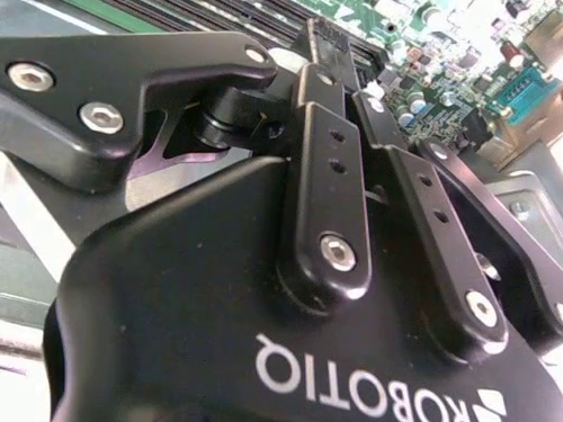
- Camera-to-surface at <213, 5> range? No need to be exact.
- In camera coordinates, the surface at <213, 5> has a depth of 19 cm.
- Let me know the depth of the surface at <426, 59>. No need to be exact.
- From the viewpoint of this photo, the surface at <426, 59> is 21 cm away.
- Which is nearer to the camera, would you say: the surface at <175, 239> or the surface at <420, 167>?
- The surface at <175, 239> and the surface at <420, 167> differ in depth, and the closer of them is the surface at <175, 239>.
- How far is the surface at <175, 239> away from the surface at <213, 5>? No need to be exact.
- The surface at <175, 239> and the surface at <213, 5> are 16 cm apart.
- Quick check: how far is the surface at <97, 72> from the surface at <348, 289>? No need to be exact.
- The Euclidean distance from the surface at <97, 72> to the surface at <348, 289> measures 5 cm.
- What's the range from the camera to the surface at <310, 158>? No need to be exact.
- The surface at <310, 158> is at a depth of 8 cm.
